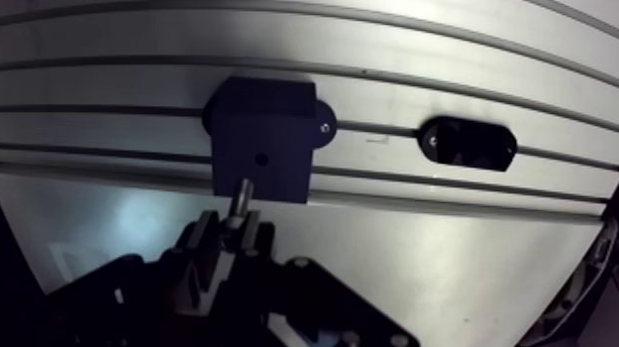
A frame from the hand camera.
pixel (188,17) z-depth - 28.0 centimeters.
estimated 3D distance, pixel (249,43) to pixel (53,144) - 24.5 centimeters.
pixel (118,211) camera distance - 38.1 centimeters.
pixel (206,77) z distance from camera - 31.1 centimeters.
